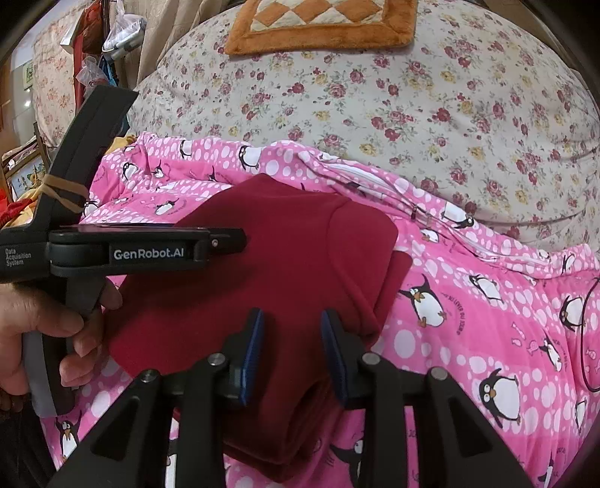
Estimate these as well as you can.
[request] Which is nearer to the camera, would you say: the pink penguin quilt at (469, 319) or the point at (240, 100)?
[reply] the pink penguin quilt at (469, 319)
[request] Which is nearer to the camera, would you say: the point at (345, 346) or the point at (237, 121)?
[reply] the point at (345, 346)
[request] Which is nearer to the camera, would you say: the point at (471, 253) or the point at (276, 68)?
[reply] the point at (471, 253)
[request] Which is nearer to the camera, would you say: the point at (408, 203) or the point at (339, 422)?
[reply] the point at (339, 422)
